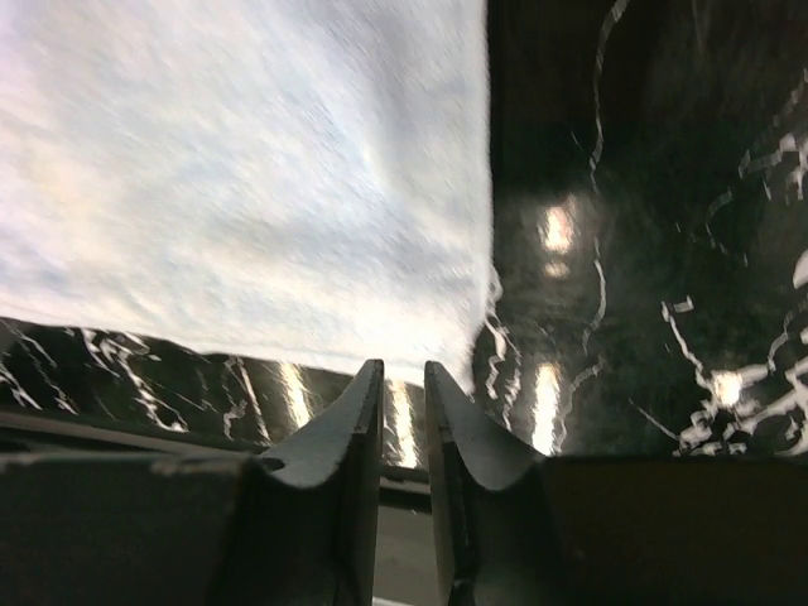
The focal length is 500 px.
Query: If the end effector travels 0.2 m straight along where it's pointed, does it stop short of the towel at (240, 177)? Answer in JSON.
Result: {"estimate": false}
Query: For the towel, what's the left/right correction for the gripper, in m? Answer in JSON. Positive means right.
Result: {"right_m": -0.069}
